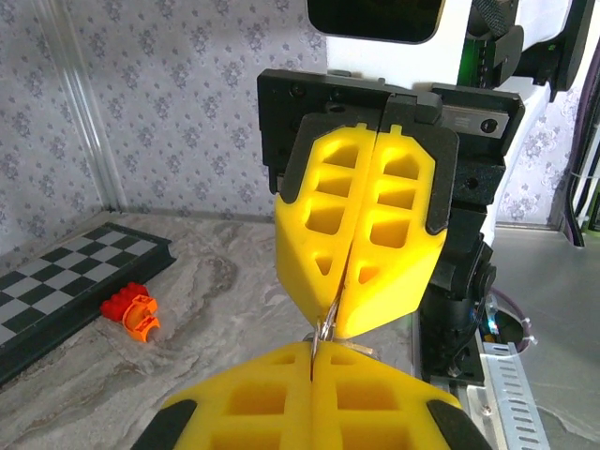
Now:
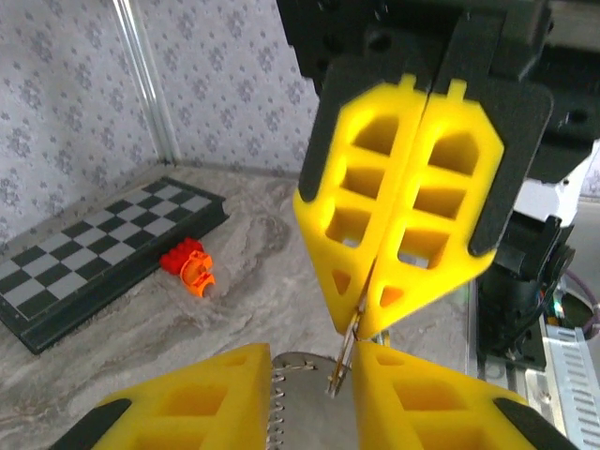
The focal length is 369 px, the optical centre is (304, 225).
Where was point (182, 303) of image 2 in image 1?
[124, 350]
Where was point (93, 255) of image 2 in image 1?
[24, 306]
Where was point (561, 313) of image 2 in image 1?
[495, 330]
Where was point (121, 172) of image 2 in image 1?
[61, 221]
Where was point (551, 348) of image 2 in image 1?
[488, 363]
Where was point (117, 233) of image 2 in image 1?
[54, 282]
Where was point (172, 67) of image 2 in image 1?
[117, 116]
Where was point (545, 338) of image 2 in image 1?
[482, 354]
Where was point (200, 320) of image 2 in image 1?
[143, 366]
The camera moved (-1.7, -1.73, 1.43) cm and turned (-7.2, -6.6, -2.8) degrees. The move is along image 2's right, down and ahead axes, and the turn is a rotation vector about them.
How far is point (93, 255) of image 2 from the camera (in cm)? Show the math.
In image 1: (24, 306)
Lens distortion: small
Corrected for the turn = (24, 306) rotated by (7.2, 6.6, 2.8) degrees = (88, 243)
Disparity in y = 243 - 255 = -12 px
Pixels from centre = 243 - 225 = 18 px
Depth = (focal length · move down - pixels from centre · move ahead) / disparity = (369 · (-1.73) - 18 · 1.43) / (-12) = (-638.37 - 25.74) / (-12) = -664.11 / (-12) = 55.3 cm
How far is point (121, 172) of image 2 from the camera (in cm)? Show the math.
In image 1: (61, 221)
Lens distortion: small
Corrected for the turn = (61, 221) rotated by (7.2, 6.6, 2.8) degrees = (117, 166)
Disparity in y = 166 - 172 = -6 px, too small to triangulate
Depth ≈ 84.3 cm
